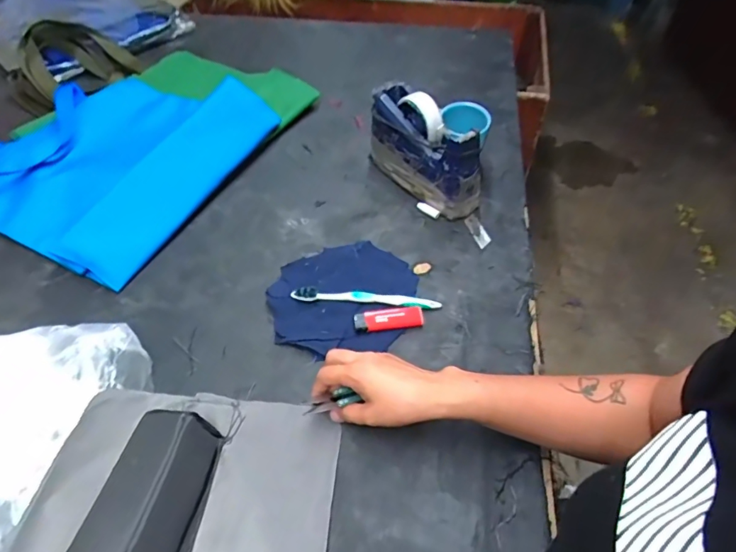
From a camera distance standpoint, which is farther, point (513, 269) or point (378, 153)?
point (378, 153)

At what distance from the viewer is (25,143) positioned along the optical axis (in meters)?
0.71

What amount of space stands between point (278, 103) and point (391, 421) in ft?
1.95

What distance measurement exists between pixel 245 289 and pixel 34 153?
0.43 meters

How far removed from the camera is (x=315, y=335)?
535 mm

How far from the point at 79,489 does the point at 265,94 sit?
2.151 feet

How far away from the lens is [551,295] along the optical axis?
161.9 cm

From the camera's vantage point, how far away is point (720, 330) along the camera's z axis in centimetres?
151.4

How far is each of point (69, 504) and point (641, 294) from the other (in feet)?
5.58

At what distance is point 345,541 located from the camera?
404 mm

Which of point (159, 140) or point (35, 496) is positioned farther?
point (159, 140)

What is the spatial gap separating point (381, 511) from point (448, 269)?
30.2 cm

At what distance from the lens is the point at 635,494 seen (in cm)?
24.2

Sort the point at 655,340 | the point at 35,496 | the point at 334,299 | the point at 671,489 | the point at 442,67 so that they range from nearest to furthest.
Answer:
the point at 671,489
the point at 35,496
the point at 334,299
the point at 442,67
the point at 655,340

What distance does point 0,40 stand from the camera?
0.97 m

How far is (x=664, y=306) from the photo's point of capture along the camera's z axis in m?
1.56

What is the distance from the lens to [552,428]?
403mm

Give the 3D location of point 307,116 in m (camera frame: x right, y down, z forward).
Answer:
(-0.110, -0.289, 0.836)

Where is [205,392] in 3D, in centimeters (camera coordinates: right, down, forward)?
(-17.5, 12.5, 49.7)

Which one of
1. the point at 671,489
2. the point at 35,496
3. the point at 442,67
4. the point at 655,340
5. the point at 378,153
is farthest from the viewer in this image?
the point at 655,340

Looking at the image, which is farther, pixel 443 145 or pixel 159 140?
pixel 159 140

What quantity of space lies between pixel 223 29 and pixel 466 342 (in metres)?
0.94

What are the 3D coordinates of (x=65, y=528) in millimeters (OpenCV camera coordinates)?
(-259, 216, 397)
